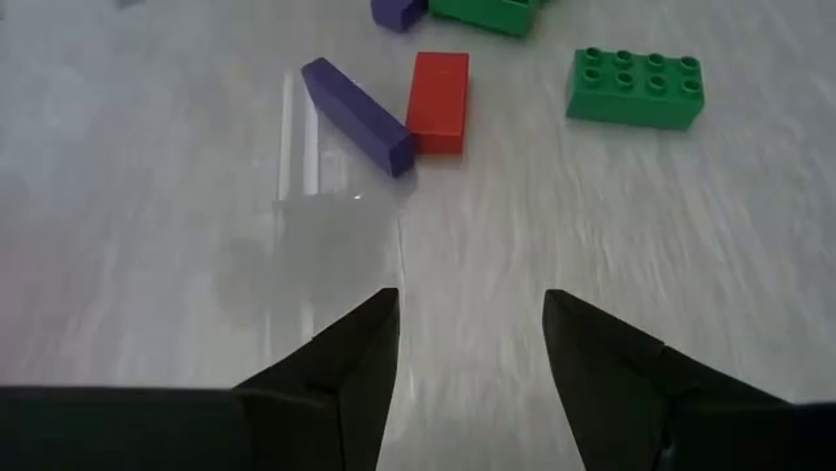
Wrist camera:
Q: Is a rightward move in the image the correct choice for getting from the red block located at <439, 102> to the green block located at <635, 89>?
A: Yes
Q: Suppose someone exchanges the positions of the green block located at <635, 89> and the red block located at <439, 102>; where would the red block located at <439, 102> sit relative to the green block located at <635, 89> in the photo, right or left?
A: Right
